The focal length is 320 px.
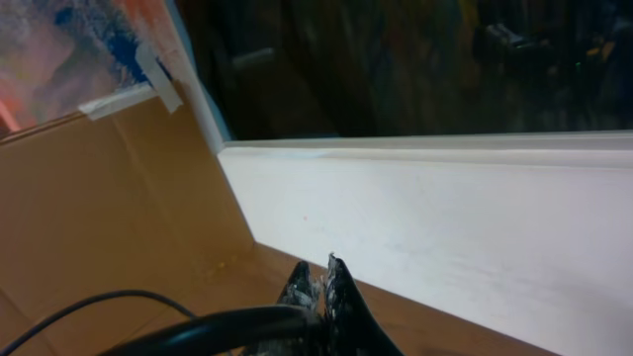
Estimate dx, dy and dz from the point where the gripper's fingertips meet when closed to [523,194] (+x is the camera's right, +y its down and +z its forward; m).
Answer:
(0.295, -0.010, 0.351)

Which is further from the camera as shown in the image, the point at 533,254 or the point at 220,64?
the point at 220,64

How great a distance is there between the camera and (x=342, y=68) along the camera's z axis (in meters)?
0.733

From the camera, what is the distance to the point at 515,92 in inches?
21.34

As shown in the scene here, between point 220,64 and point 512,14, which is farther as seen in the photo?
point 220,64

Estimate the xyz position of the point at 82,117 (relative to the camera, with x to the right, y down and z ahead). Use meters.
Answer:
(-0.603, -0.155, 0.830)

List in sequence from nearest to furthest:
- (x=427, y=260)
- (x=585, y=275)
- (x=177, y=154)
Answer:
1. (x=585, y=275)
2. (x=427, y=260)
3. (x=177, y=154)

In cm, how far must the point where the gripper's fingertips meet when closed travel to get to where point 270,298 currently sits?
85.1

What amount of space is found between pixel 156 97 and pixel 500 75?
2.901 ft

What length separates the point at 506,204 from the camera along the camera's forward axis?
1.539 ft

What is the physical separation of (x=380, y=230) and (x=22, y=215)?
0.840 meters

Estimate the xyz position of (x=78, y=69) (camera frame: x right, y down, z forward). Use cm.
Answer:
(-64.8, -29.5, 87.6)

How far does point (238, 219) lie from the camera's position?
1.146 m

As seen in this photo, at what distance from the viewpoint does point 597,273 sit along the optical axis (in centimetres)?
42.7

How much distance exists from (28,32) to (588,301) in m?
1.289

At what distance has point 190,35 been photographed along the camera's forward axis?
101.8 cm

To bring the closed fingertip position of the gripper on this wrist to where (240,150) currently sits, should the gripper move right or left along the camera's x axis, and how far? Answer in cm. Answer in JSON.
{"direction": "left", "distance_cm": 21.7}

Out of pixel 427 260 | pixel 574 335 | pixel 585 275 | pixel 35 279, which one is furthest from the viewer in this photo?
pixel 35 279

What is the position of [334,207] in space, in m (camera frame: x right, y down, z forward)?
(0.050, 0.072, 0.756)

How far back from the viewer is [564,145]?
400 mm

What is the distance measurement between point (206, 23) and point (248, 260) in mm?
766

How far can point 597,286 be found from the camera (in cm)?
43.5

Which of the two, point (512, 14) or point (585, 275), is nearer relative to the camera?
point (585, 275)

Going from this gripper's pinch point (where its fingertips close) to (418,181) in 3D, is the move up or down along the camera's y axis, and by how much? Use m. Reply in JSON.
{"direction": "up", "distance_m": 0.026}

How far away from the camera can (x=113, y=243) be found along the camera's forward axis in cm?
88.8

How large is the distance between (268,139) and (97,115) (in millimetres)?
463

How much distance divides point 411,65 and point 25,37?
0.949 m
